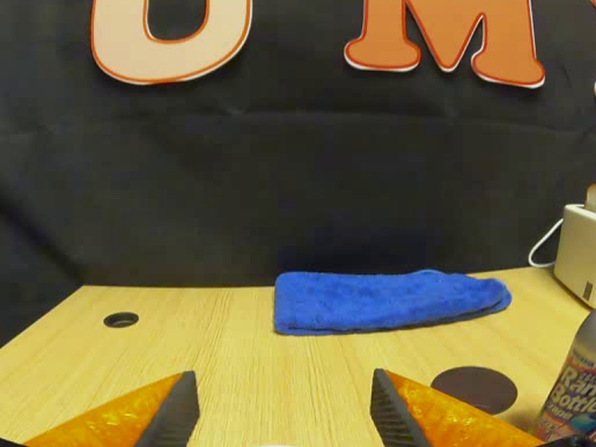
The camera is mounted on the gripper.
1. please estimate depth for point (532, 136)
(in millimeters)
549
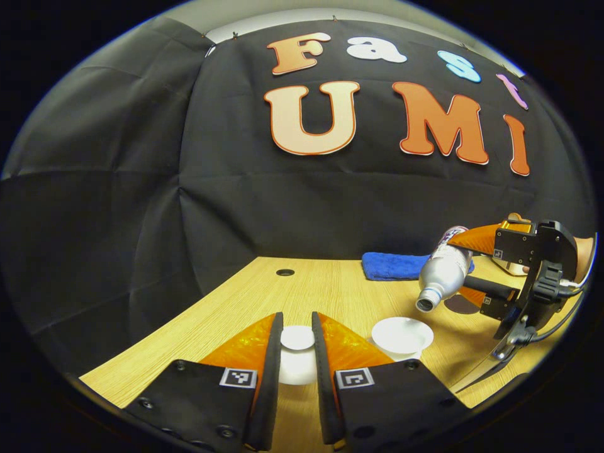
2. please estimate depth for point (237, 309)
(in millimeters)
352
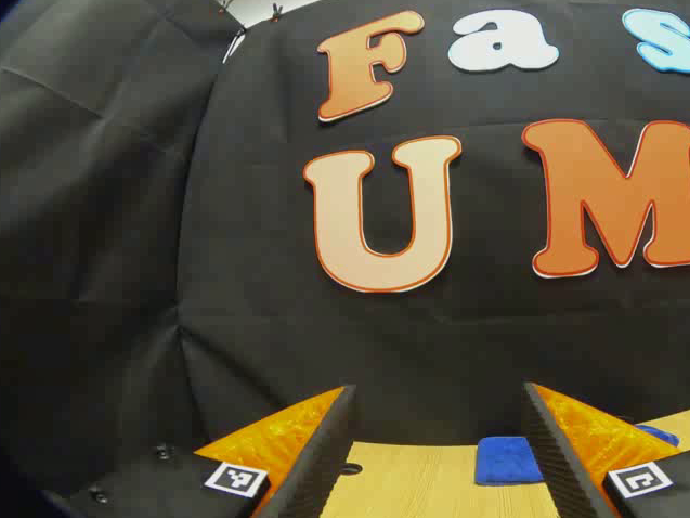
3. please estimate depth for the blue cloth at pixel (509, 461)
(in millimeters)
450
